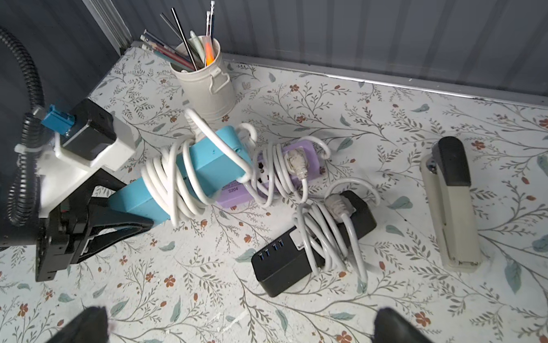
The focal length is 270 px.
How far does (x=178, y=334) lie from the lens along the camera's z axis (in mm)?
360

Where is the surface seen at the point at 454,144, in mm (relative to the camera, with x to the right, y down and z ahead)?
(221, -32, 370)

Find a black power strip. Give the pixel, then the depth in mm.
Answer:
(312, 250), 323 mm

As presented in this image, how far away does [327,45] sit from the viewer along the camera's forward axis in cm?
54.0

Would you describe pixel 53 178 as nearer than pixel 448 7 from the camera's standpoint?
Yes

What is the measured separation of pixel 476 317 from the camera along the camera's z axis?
333 millimetres

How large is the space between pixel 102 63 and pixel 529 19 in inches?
35.26

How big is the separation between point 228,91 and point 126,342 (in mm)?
407

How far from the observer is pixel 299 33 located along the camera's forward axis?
54.2 cm

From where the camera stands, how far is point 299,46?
567 millimetres

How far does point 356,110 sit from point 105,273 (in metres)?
0.490

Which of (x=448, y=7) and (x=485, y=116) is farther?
(x=485, y=116)

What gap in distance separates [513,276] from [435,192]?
11.2 centimetres

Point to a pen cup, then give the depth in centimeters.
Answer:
[204, 89], 46.5 centimeters

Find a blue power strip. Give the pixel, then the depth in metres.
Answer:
[214,164], 0.264 metres

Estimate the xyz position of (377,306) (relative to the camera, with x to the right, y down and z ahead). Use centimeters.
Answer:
(12.1, 15.0, 34.8)

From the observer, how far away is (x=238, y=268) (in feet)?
1.286

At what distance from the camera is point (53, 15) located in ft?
1.933

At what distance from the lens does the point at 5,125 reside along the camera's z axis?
55.4 centimetres

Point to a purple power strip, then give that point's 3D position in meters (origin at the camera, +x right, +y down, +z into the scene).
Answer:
(269, 172), at (-0.009, 0.001, 0.378)

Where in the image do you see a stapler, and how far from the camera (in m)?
[450,199], 0.351 m

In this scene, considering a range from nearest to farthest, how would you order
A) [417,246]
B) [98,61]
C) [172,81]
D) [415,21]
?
[417,246], [415,21], [172,81], [98,61]
